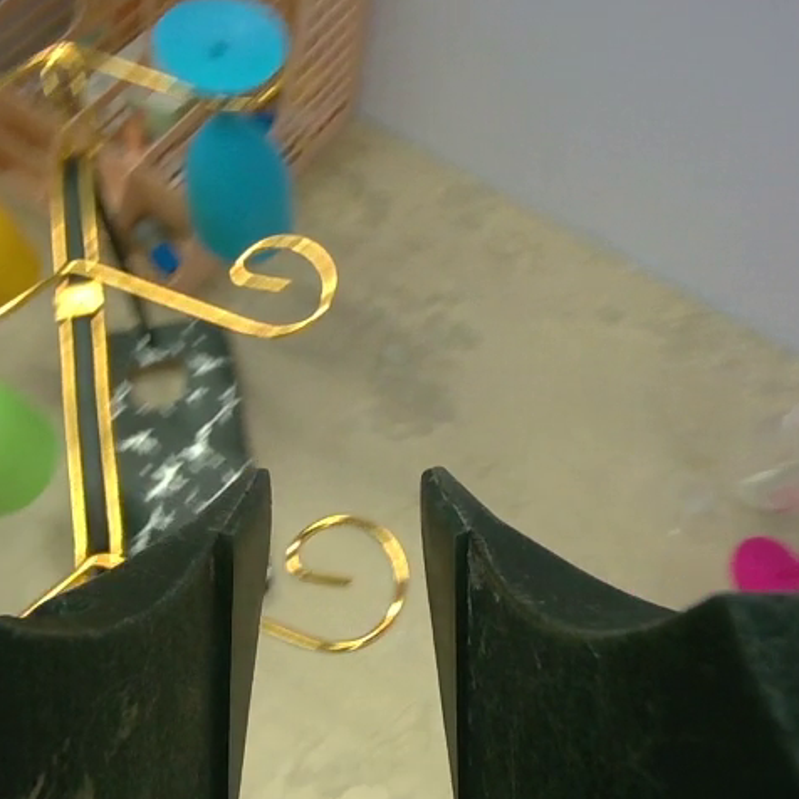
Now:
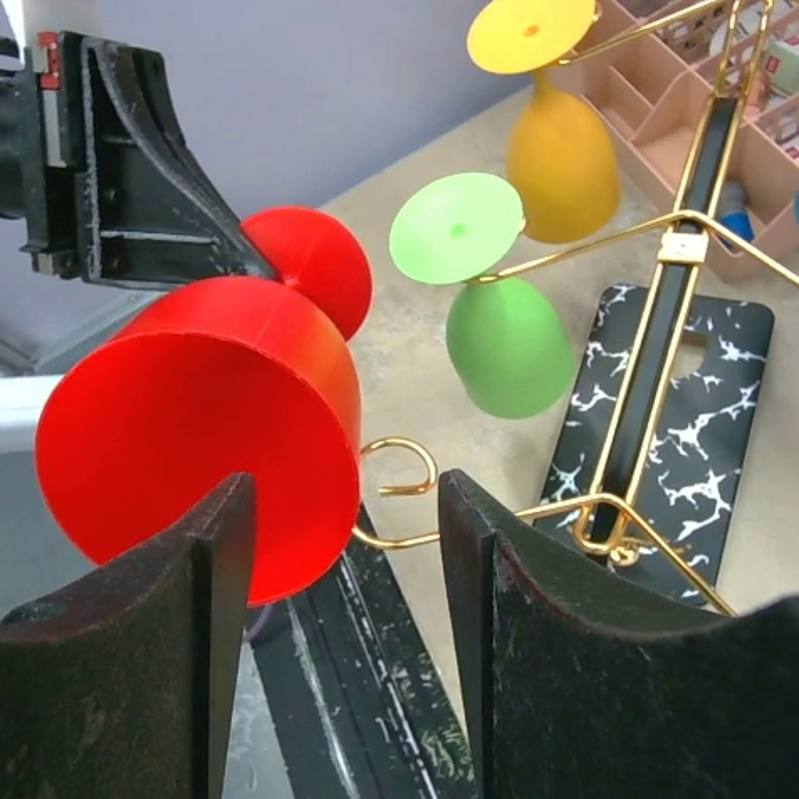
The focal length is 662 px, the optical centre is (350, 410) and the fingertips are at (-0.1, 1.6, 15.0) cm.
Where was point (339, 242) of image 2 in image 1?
out of view
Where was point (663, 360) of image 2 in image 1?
[96, 410]
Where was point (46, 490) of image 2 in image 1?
out of view
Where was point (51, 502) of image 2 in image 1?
out of view
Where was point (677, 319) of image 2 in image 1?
[95, 369]
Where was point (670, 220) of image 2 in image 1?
[54, 280]
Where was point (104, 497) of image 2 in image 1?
out of view
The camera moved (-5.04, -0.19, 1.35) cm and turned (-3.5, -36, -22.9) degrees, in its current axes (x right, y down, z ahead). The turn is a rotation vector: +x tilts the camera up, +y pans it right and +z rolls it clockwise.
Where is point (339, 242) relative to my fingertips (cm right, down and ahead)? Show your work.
Same point in image 1: out of view, so can't triangulate
Estimated depth ≈ 29.9 cm
Right of the camera = (x - centre x) × depth / focal length = (339 - 350) × 29.9 / 662 = -0.5 cm
Down from the camera = (y - centre y) × depth / focal length = (242 - 410) × 29.9 / 662 = -7.6 cm
From the fingertips = (right, down, depth) - fingertips = (-0.5, -7.6, 29.9) - (-0.1, 1.6, 15.0) = (-0.4, -9.2, 14.9) cm
Would the fingertips close on that exact spot? no
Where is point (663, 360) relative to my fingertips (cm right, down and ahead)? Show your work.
Same point in image 1: (96, 410)
Lens distortion: small
Corrected for the turn = (96, 410) rotated by (3.5, 36, 22.9) degrees = (544, 357)
Shift in x = 544 - 663 = -119 px
Pixels from centre = 544 - 350 = 194 px
Depth = (focal length × move right - pixels from centre × move ahead) / shift = (662 × (-5.04) - 194 × 1.35) / (-119) = (-3336.48 - 261.9) / (-119) = -3598.38 / (-119) = 30.2 cm
Right of the camera ≈ 14.5 cm
Down from the camera ≈ -2.3 cm
From the fingertips = (right, down, depth) - fingertips = (14.5, -2.3, 30.2) - (-0.1, 1.6, 15.0) = (14.6, -3.9, 15.2) cm
Would the fingertips close on that exact spot? no
